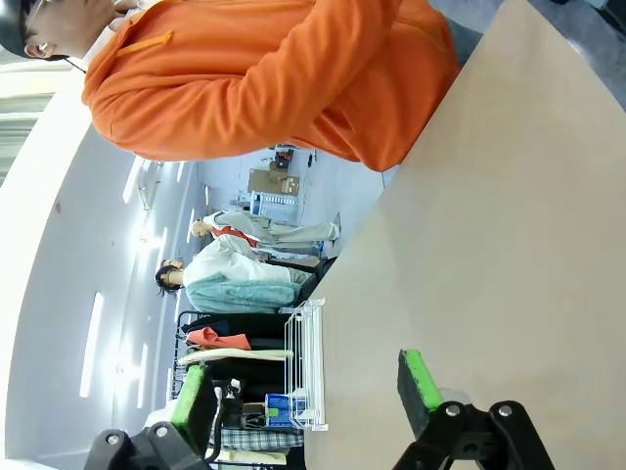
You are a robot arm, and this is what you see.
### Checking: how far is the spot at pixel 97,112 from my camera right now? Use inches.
18.7 in

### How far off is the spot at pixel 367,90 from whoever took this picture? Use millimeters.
513 mm

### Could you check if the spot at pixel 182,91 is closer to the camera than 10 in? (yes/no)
No

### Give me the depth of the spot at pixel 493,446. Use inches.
3.4 in

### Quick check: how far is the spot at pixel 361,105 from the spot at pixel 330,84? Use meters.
0.134 m

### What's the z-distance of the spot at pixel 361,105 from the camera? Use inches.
20.8 in

